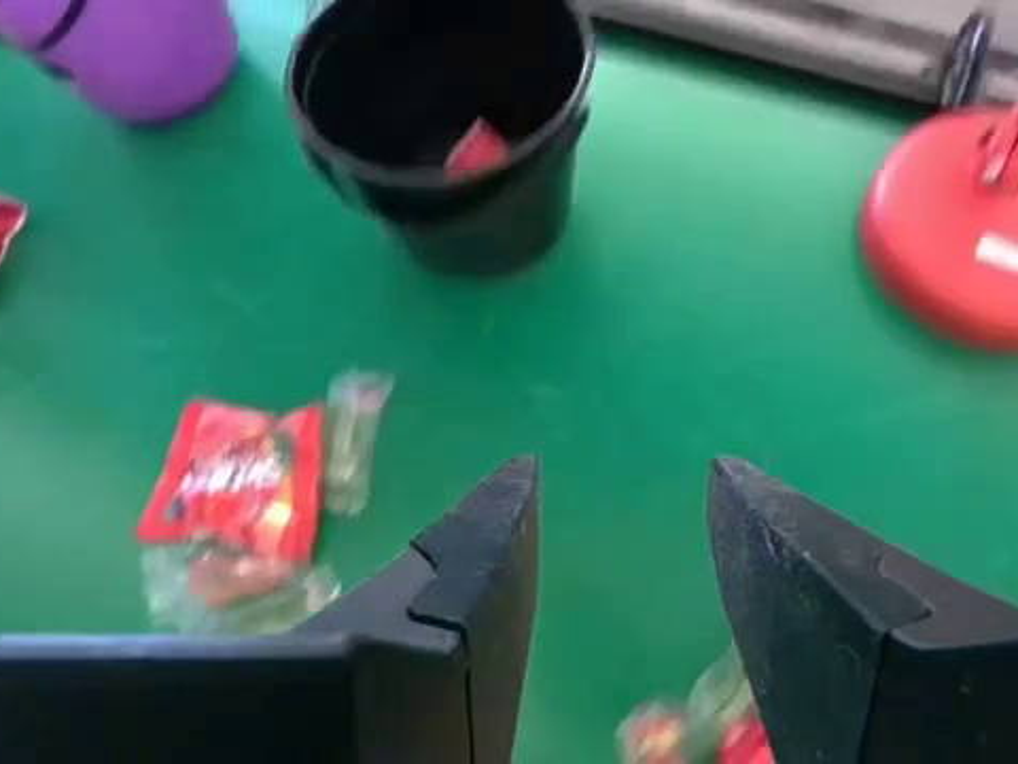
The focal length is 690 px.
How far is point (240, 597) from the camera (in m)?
0.342
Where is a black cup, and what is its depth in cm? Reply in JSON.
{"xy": [412, 66], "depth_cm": 39.4}
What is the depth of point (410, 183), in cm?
30.0
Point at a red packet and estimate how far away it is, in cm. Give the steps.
Position in the image: (236, 489)
Endpoints: (225, 542), (243, 409)
Apparent size = √((243 - 225)² + (542 - 409)²) = 134 px
Physical size ≈ 7.4 cm
Depth = focal length · physical size / apparent size = 690 · 7.4 / 134 = 38.1 cm
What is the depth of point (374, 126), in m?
0.399
